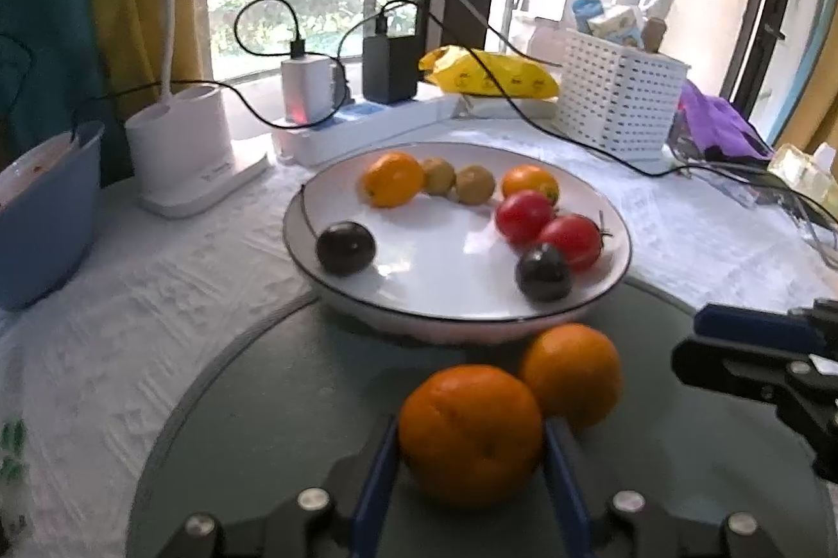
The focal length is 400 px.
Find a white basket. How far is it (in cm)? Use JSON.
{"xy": [618, 95], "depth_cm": 28.3}
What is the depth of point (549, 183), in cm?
21.7
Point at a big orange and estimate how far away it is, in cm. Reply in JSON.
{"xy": [471, 422], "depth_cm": 10.3}
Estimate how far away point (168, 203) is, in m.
0.21
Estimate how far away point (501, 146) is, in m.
0.32
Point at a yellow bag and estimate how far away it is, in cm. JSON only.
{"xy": [454, 69], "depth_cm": 33.0}
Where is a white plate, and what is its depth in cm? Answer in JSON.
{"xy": [439, 281], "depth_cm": 18.8}
